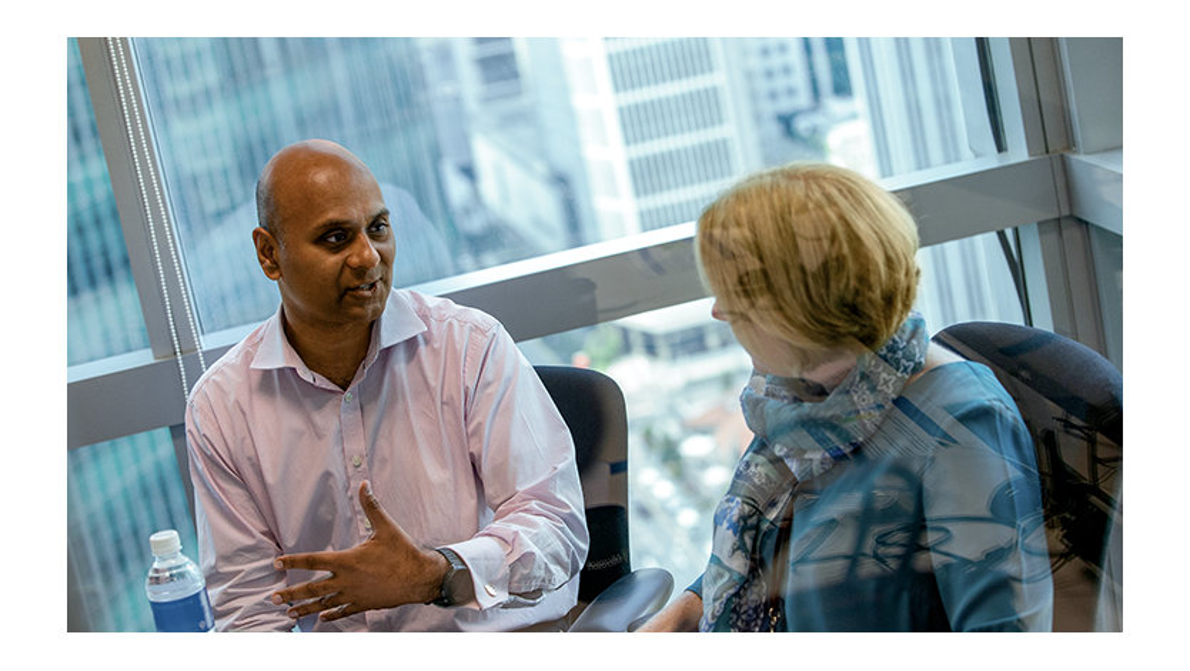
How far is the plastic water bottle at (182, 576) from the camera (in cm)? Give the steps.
Edges: (163, 530), (186, 632)
True size ~ 16.3 cm
Size in the image = sqrt((186 - 163)**2 + (632 - 530)**2) = 105 px
Focal length ~ 1070 px
Distance = focal length * true size / size in the image = 1070 * 16.3 / 105 = 166.1 cm
